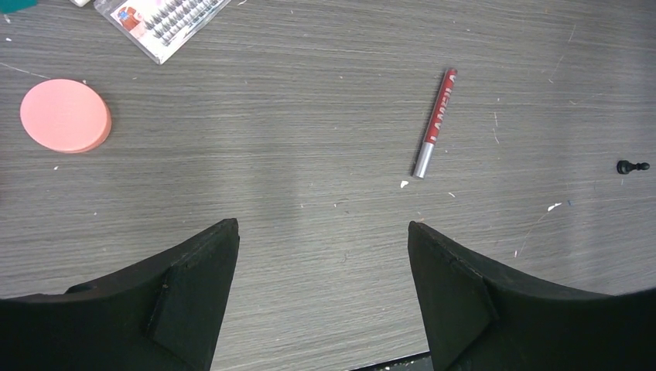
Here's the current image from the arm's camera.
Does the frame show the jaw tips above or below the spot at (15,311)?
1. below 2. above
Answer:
2
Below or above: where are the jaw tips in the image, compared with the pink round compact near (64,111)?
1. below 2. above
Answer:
1
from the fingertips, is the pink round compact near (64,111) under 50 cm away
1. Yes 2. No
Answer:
1
